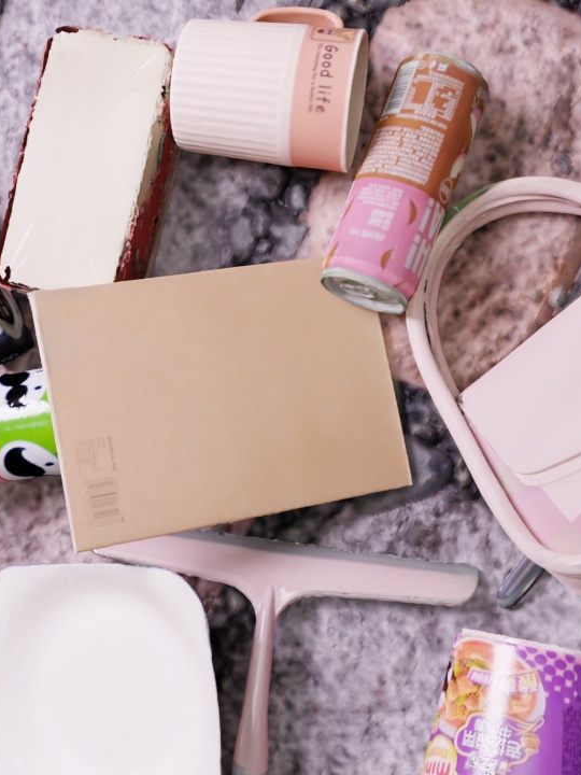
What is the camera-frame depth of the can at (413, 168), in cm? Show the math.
Opposite edges: (453, 56), (357, 305)
Physical size across the view ≈ 15.8 cm
Size in pixels = √((453 - 357)² + (305 - 56)²) = 267 px
Focal length ≈ 990 px
Depth = focal length · physical size / size in pixels = 990 · 15.8 / 267 = 58.6 cm
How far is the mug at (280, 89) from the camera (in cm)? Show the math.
Opposite edges: (169, 89), (365, 89)
Physical size across the view ≈ 12.0 cm
Size in pixels = 365 - 169 = 196 px
Depth = focal length · physical size / size in pixels = 990 · 12.0 / 196 = 60.6 cm
